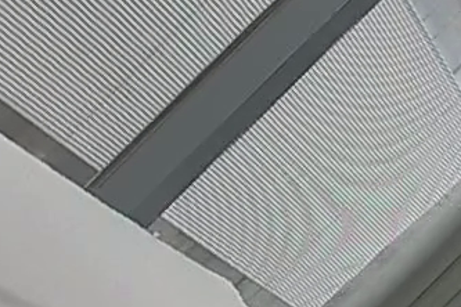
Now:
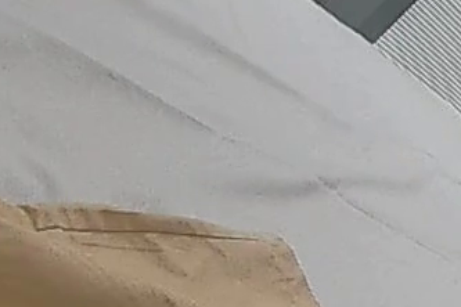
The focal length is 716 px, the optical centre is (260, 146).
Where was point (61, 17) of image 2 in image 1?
out of view
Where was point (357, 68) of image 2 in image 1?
[126, 263]
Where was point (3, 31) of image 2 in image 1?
out of view
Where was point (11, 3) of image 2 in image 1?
out of view
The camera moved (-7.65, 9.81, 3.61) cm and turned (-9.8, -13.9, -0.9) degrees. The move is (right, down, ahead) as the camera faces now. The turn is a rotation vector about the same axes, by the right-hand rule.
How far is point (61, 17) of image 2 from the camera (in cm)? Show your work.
In image 1: out of view, so can't triangulate
Estimated depth ≈ 53.5 cm
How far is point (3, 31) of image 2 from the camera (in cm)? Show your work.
In image 1: out of view, so can't triangulate
Estimated depth ≈ 46.4 cm
